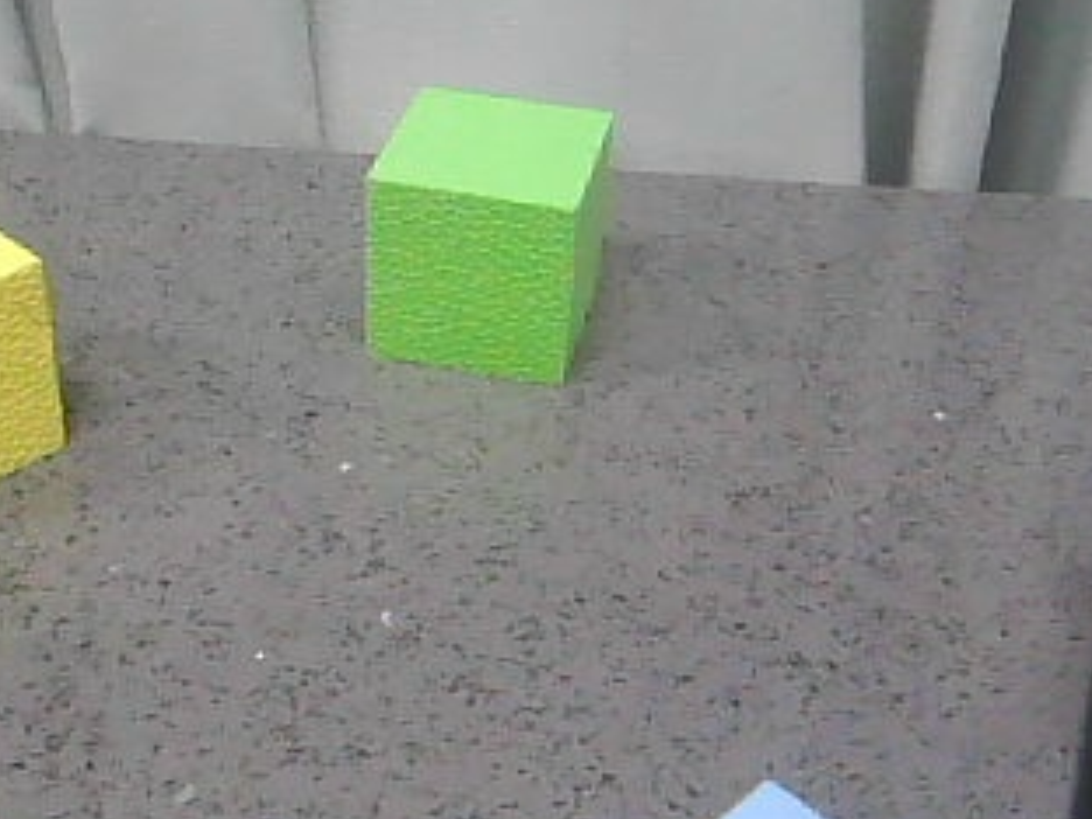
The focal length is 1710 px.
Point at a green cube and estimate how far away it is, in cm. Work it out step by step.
Position in the image: (491, 190)
Endpoints: (465, 367), (502, 100)
Size in the image = sqrt((502 - 465)^2 + (367 - 100)^2) = 270 px
Physical size ≈ 8.1 cm
Depth = focal length * physical size / size in the image = 1710 * 8.1 / 270 = 51.3 cm
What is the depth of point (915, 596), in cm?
43.7
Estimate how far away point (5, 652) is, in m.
0.404
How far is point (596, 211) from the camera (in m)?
0.514
